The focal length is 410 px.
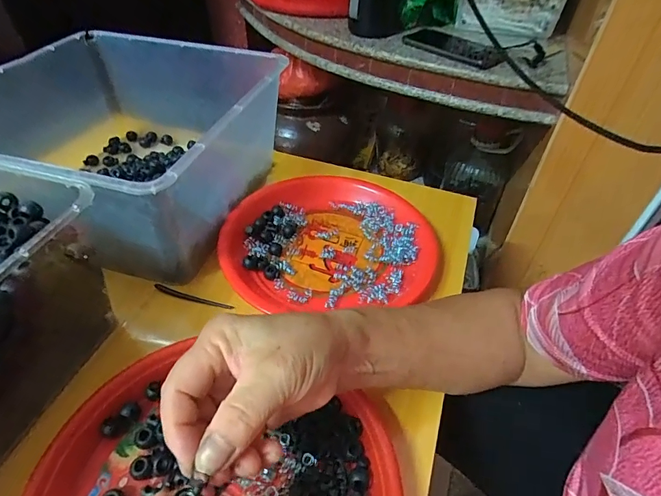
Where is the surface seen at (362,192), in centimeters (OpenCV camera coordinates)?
(4.1, -7.1, 52.1)

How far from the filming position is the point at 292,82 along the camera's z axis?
1.03m

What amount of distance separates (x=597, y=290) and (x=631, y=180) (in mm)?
555

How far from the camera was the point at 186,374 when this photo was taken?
211mm

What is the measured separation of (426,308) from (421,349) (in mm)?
38

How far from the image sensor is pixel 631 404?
0.24 m

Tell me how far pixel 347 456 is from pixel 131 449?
0.16 m

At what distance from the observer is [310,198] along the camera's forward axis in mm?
515

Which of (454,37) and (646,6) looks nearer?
(646,6)

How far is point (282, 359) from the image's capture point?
0.21m

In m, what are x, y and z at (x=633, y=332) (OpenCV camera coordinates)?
(0.184, 0.051, 0.248)

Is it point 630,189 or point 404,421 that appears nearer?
point 404,421

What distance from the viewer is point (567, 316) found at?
0.957 feet

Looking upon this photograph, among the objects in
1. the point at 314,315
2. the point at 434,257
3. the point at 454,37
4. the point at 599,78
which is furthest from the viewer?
the point at 454,37

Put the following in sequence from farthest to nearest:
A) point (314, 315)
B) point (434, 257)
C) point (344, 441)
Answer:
point (434, 257) > point (344, 441) > point (314, 315)

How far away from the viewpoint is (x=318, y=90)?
1060 mm

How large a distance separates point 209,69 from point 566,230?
685 mm

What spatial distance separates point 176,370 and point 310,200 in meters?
0.33

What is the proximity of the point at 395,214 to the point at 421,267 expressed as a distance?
90 mm

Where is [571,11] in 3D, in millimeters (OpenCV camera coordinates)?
(471, -462, 794)

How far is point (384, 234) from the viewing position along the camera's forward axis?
18.86 inches

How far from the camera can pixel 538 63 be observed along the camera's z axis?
2.224ft

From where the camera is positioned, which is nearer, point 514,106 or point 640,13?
point 640,13
